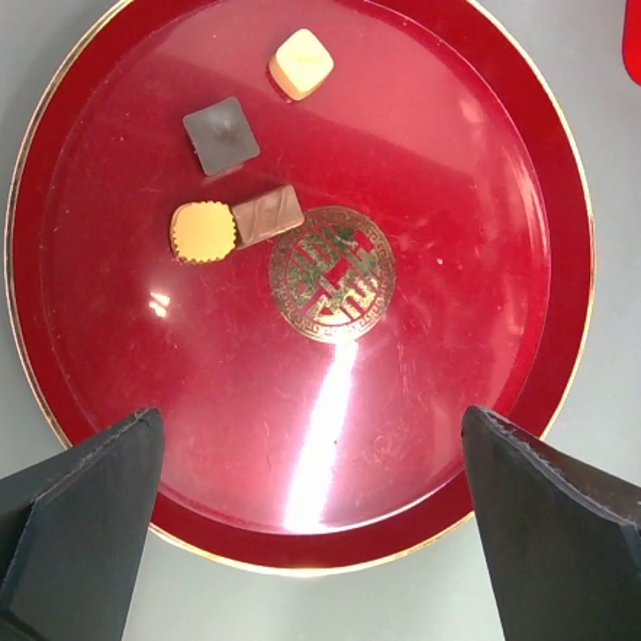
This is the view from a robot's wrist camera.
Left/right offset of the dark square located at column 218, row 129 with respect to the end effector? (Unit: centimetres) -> Left: 4.2 centimetres
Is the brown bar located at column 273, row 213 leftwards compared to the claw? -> Yes
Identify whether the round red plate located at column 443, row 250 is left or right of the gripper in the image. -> Right
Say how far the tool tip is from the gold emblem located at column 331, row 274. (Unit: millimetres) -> ~156 millimetres
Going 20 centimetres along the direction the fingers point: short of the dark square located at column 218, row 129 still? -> No
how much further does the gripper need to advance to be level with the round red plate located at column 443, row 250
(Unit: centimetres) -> ~16.4 centimetres
